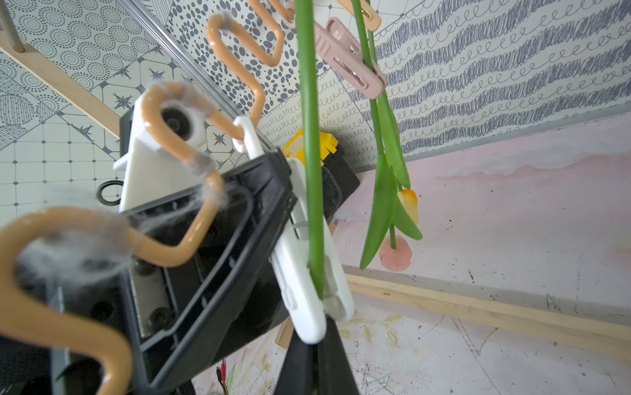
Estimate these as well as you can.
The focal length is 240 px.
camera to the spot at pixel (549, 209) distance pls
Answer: 33.3 cm
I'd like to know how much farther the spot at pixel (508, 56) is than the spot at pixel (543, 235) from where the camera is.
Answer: 6.2 cm
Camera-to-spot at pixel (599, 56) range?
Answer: 34.0 cm
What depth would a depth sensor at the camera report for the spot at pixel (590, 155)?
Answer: 34.0 cm
